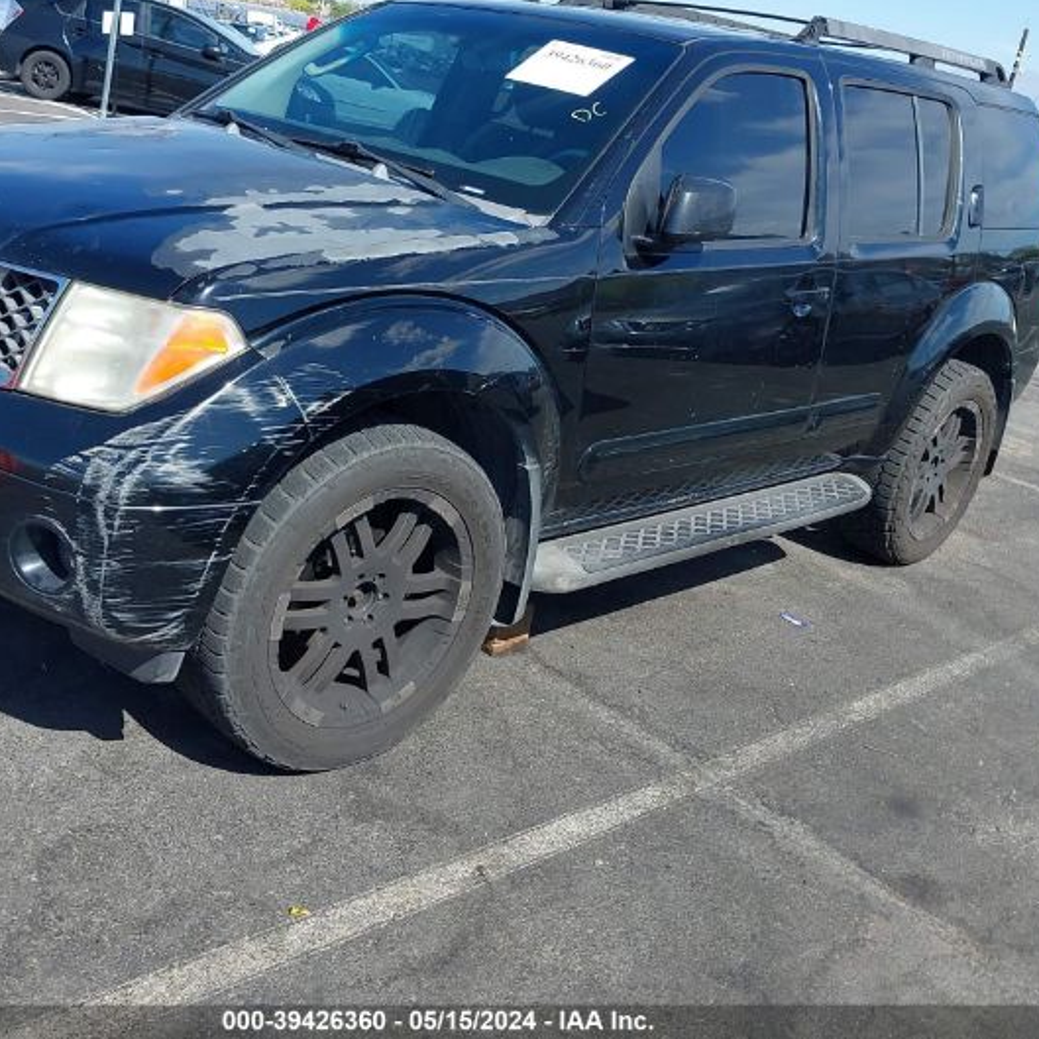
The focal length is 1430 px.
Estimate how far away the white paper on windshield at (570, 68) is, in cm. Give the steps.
Edges: (506, 79), (633, 59)
True span: about 37.8 cm
Apparent span = sqrt((633 - 506)^2 + (79 - 59)^2) = 129 px
Depth = focal length * true span / apparent span = 1430 * 37.8 / 129 = 419.0 cm
